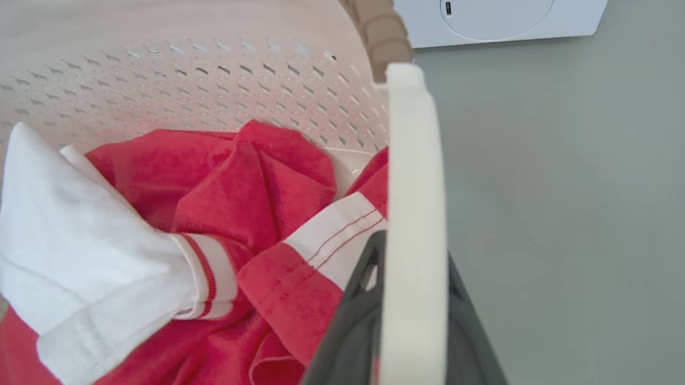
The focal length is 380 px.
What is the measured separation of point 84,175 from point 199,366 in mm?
107

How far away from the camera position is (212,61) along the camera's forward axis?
206 millimetres

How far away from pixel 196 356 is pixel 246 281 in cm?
5.7

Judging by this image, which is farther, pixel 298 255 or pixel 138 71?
pixel 138 71

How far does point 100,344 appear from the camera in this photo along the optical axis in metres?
0.16

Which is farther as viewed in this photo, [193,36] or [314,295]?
[193,36]

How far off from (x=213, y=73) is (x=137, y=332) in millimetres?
130

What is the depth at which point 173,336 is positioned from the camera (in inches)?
6.94

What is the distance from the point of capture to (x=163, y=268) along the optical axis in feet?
0.55

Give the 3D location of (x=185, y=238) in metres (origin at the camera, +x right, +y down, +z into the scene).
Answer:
(-0.068, 0.020, 0.176)

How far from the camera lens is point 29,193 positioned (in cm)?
18.6

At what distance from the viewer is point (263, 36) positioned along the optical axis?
18.4 cm

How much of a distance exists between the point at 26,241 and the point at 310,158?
0.13 meters

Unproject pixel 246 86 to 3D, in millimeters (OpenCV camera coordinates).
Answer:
(-52, -58, 210)

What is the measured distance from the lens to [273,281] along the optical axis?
147 millimetres

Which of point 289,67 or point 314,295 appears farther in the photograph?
point 289,67

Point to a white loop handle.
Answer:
(409, 153)

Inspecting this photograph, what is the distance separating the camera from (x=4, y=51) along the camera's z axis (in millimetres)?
210
